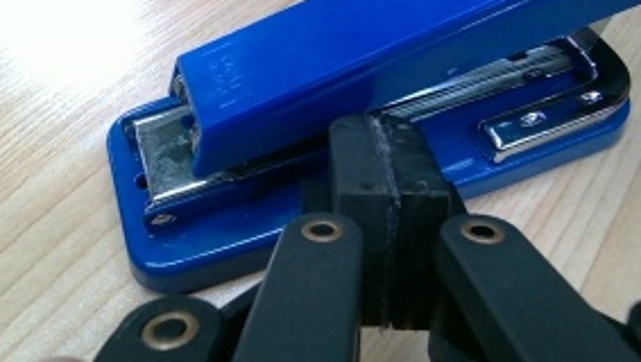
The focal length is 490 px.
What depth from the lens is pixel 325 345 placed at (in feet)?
0.14

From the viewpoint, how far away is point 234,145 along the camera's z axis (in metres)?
0.10

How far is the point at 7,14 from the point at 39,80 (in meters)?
0.04

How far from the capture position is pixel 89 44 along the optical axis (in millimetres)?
154

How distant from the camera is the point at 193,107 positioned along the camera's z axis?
9.5 cm

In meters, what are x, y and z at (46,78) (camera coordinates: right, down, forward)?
(-0.083, -0.031, 0.146)

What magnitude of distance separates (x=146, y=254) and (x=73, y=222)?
0.03 meters

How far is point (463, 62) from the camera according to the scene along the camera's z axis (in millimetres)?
102

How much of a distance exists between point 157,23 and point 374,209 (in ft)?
0.41

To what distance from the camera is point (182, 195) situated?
0.10 m

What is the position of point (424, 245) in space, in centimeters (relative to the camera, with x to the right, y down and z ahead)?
(1.4, 0.8, 6.6)

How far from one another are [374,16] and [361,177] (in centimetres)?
4.5

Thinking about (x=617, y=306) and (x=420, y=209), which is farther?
(x=617, y=306)

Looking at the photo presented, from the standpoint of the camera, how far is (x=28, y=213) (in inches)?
4.85

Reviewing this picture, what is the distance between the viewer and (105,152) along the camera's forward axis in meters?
0.13

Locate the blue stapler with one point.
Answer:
[386,69]

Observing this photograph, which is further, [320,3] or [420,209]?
[320,3]

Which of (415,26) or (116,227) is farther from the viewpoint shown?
(116,227)
